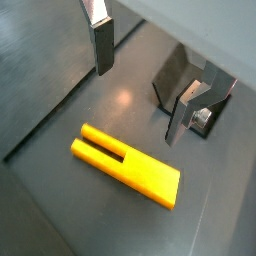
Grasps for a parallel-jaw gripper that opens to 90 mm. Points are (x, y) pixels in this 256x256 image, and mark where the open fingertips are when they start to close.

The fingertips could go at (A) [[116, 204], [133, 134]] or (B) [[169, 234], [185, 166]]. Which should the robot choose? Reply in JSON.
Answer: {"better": "A", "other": "off_balance"}

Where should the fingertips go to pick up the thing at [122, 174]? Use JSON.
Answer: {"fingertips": [[114, 190], [131, 142]]}

